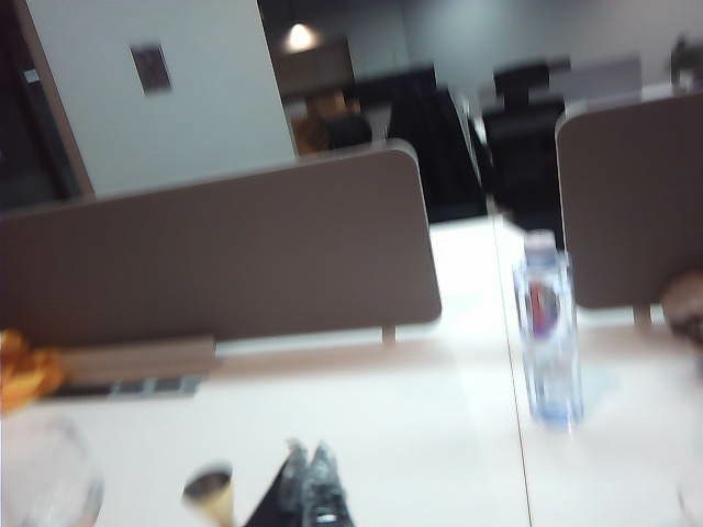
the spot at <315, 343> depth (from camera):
0.944m
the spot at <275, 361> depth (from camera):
0.902m
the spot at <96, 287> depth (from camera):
0.960m
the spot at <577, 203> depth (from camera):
0.722m
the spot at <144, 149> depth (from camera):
2.318m
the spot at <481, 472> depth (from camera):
0.549m
